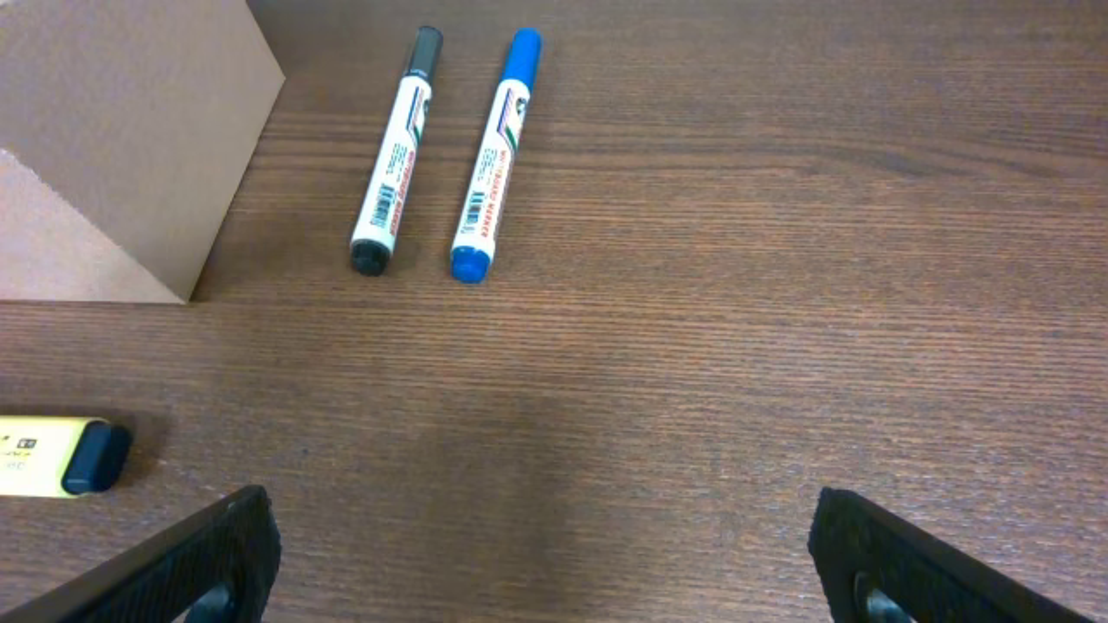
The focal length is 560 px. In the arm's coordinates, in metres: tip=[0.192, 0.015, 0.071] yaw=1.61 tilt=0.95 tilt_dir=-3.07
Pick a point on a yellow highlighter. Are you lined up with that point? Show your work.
Yellow highlighter: pixel (63, 452)
Spot straight below the gripper: (561, 564)
Error right in the image ≈ -0.160 m
Error up in the image ≈ 0.029 m
Image right, in the arm's axes = (cos(yaw), sin(yaw)) = (cos(1.61), sin(1.61)) = (-0.039, 0.999)
Image up, in the arm's axes = (-sin(yaw), cos(yaw)) = (-0.999, -0.039)
Move = error right × image right + error up × image up = -0.160 × (-0.039, 0.999) + 0.029 × (-0.999, -0.039) = (-0.023, -0.161) m
Target = tip + move = (0.192, 0.015) + (-0.023, -0.161) = (0.169, -0.146) m
Length of the move = √((-0.023)² + (-0.161)²) = 0.163 m
Lined up (within 0.02 m)? 0.163 ≥ 0.02, so no
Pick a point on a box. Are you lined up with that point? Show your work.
Box: pixel (141, 78)
Spot straight below the gripper: (561, 564)
Error right in the image ≈ -0.143 m
Error up in the image ≈ 0.145 m
Image right, in the arm's axes = (cos(yaw), sin(yaw)) = (cos(1.61), sin(1.61)) = (-0.039, 0.999)
Image up, in the arm's axes = (-sin(yaw), cos(yaw)) = (-0.999, -0.039)
Move = error right × image right + error up × image up = -0.143 × (-0.039, 0.999) + 0.145 × (-0.999, -0.039) = (-0.139, -0.149) m
Target = tip + move = (0.192, 0.015) + (-0.139, -0.149) = (0.053, -0.134) m
Length of the move = √((-0.139)² + (-0.149)²) = 0.204 m
Lined up (within 0.02 m)? 0.204 ≥ 0.02, so no
